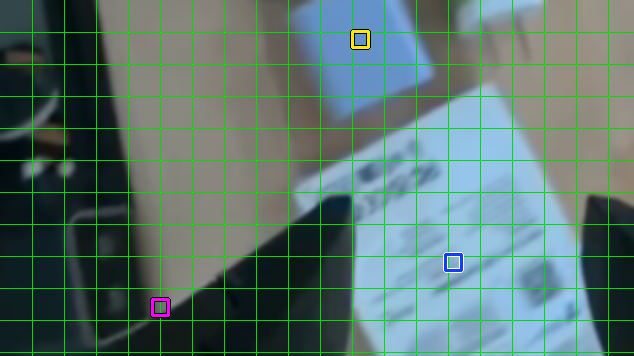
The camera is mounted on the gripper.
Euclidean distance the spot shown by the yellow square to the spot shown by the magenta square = 12.4 cm.
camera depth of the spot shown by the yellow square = 22.8 cm.
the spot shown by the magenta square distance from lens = 26.1 cm.
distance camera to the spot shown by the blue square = 23.2 cm.
